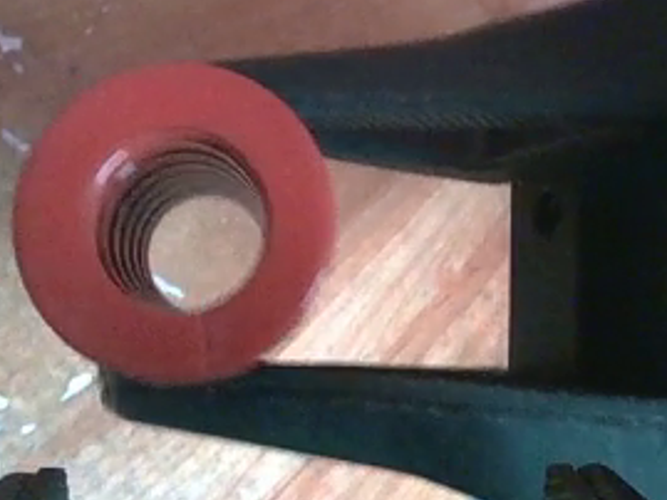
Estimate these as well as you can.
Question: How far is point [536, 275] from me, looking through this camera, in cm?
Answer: In camera coordinates, point [536, 275] has a depth of 16.1 cm.

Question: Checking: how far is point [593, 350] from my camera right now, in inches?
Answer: Seen from the camera, point [593, 350] lies at a depth of 5.9 in.

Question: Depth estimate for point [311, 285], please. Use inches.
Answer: The distance between the lens and point [311, 285] is 3.5 in.

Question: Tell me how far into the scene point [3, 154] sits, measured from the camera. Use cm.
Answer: Point [3, 154] appears at a camera distance of 27.5 cm.

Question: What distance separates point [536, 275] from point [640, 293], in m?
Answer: As the crow flies, point [536, 275] to point [640, 293] is 0.022 m.

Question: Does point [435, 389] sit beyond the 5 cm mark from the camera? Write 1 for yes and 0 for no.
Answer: 1

